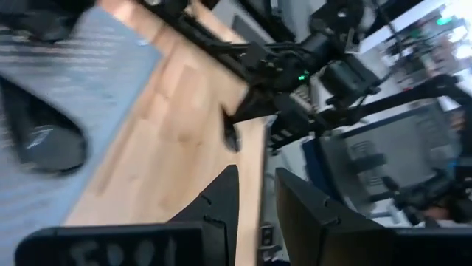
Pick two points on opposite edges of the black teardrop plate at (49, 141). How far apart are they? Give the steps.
True size ≈ 5.0 cm
Opposite edges: (18, 157), (50, 106)
Size in the image = √((50 − 18)² + (157 − 106)²) = 60 px
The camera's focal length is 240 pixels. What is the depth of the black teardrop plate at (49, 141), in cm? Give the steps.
Depth = focal length × true size ÷ size in the image = 240 × 5.0 ÷ 60 = 20.0 cm
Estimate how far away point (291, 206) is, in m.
0.082
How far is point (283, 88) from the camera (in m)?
0.378
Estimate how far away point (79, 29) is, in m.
0.271
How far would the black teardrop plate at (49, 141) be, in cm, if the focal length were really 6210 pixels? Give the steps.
Depth = focal length × true size ÷ size in the image = 6210 × 5.0 ÷ 60 = 517.5 cm
